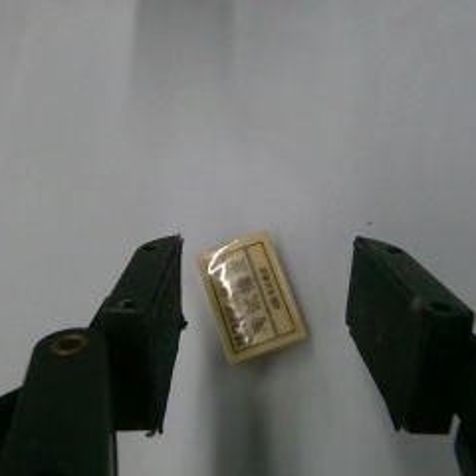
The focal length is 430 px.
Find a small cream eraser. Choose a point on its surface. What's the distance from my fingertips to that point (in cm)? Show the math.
Where the fingertips would meet: pixel (257, 263), depth ≈ 11.2 cm
Small cream eraser: pixel (250, 300), depth ≈ 11.9 cm
Forward = object depth - fingertip depth = 11.9 - 11.2 = 0.7 cm
Right of the fingertips ≈ -0.1 cm
Down from the fingertips ≈ 1.1 cm
Straight-line distance = sqrt(forward^2 + right^2 + down^2) = sqrt(0.7^2 + (-0.1)^2 + 1.1^2) = 1.3 cm
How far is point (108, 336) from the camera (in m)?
0.071
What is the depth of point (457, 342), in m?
0.068
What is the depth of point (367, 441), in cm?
11.5
